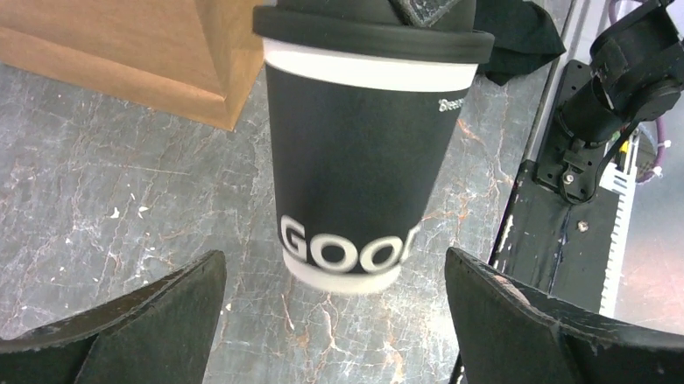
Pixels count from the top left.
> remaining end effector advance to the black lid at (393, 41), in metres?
0.018 metres.
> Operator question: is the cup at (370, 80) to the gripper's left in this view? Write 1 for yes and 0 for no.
0
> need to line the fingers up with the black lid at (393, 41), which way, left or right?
Right.
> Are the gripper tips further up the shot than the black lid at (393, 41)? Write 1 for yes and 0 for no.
0.
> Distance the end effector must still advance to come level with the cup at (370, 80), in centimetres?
1.5 centimetres.
